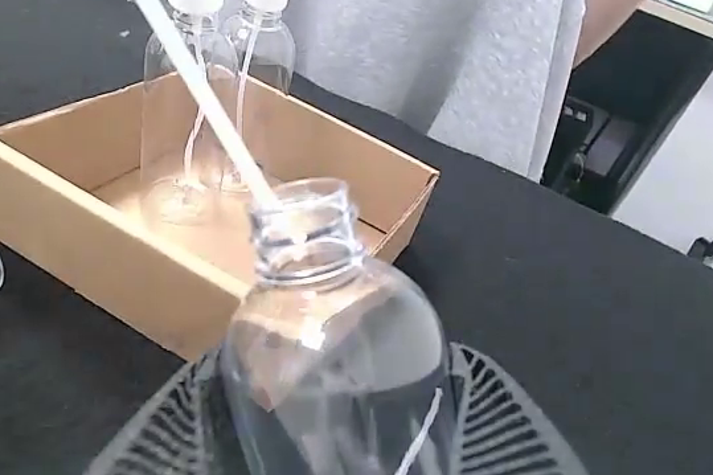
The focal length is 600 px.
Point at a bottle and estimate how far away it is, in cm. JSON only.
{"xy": [335, 355], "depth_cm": 10.5}
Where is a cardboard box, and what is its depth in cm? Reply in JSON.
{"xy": [32, 179], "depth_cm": 23.3}
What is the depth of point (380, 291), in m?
0.110
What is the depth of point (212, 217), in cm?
30.7
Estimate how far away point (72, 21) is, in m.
0.413
